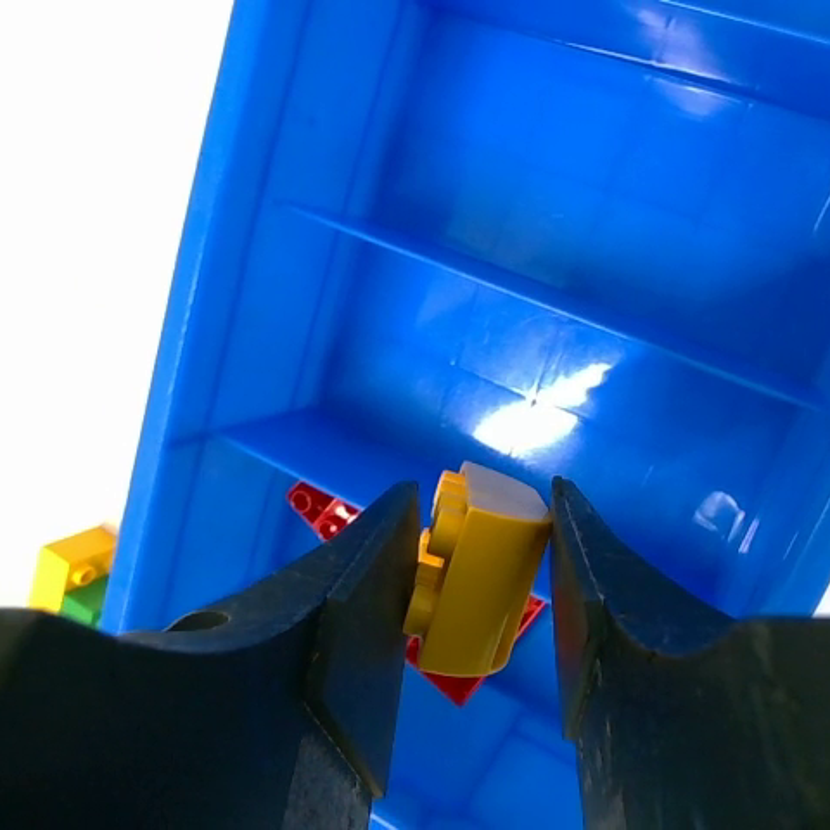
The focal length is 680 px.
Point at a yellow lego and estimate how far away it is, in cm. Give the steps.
Pixel: (483, 545)
Opposite edges: (440, 674), (504, 476)
Size in the image = √((504 - 440)² + (674 - 476)²) = 208 px
Real size ≈ 4.1 cm
Distance = focal length · real size / size in the image = 680 · 4.1 / 208 = 13.4 cm
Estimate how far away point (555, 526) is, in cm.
12.1
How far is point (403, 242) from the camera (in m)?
0.226
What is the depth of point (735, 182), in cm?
22.4
